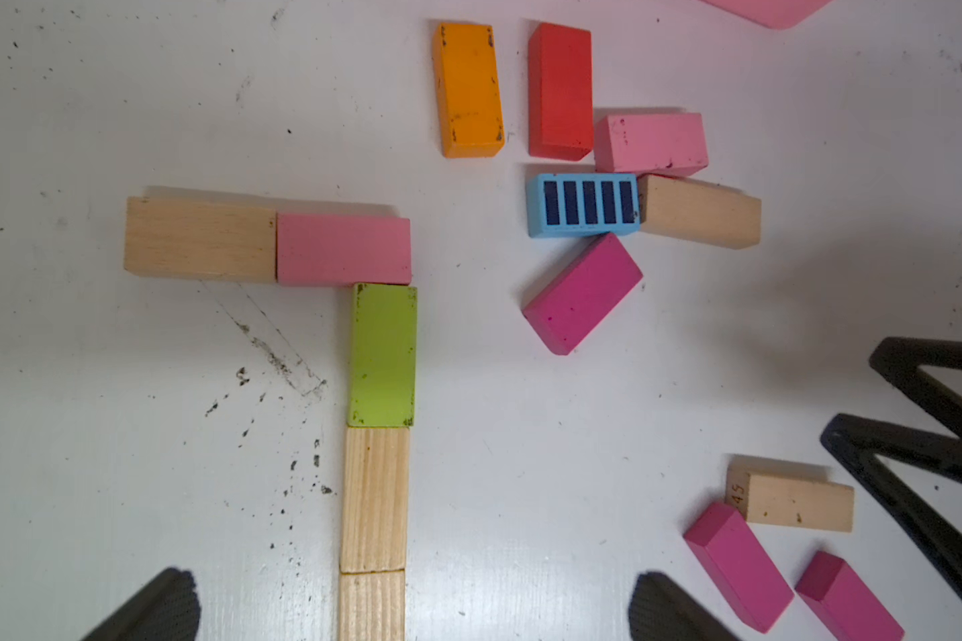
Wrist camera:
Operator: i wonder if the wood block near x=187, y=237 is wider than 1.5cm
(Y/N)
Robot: Y
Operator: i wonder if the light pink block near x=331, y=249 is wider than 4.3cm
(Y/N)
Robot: N
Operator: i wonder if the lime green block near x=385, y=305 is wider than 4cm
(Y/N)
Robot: N
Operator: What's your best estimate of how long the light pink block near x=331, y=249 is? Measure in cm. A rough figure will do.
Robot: Around 6cm
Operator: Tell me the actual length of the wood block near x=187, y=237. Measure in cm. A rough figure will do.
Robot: Around 6cm
